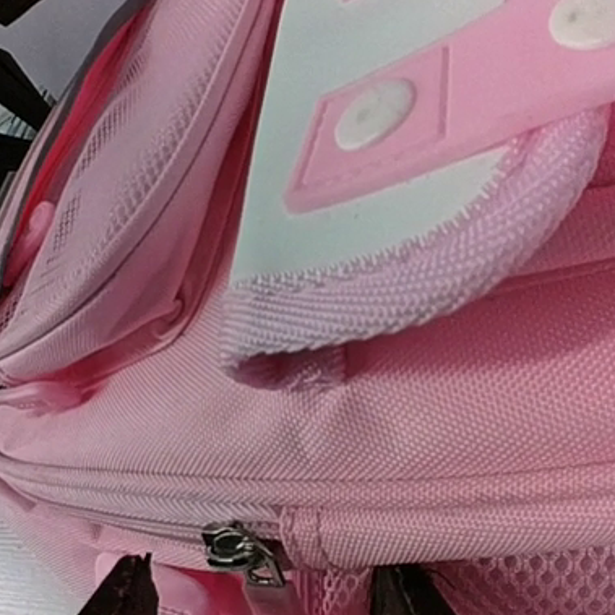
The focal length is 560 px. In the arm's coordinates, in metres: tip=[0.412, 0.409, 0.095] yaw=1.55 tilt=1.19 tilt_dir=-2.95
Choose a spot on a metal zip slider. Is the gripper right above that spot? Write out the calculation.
Metal zip slider: at (245, 550)
Going straight down, the gripper lands at: (260, 580)
Offset right in the picture: about 0.002 m
Offset up in the picture: about 0.004 m
Picture right, in the arm's axes = (cos(yaw), sin(yaw)) = (cos(1.55), sin(1.55)) = (0.021, 1.000)
Picture up, in the arm's axes = (-sin(yaw), cos(yaw)) = (-1.000, 0.021)
Move = offset right * picture right + offset up * picture up = 0.002 * (0.021, 1.000) + 0.004 * (-1.000, 0.021) = (-0.004, 0.002) m
New position = tip + move = (0.412, 0.409) + (-0.004, 0.002) = (0.408, 0.411) m
Distance to move = sqrt((-0.004)^2 + 0.002^2) = 0.004 m
Lined up (within 0.02 m)? 0.004 < 0.02, so yes
